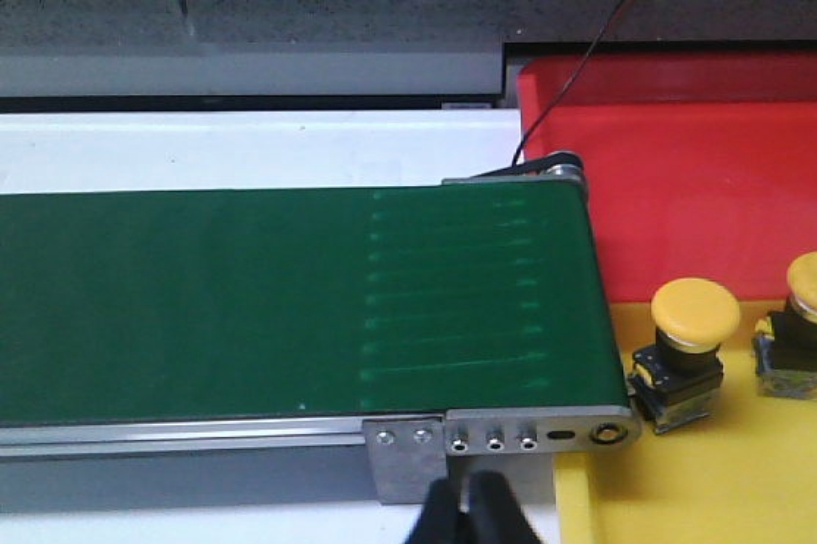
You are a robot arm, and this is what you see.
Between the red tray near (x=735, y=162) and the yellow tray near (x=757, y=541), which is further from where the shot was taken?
The red tray is the farther one.

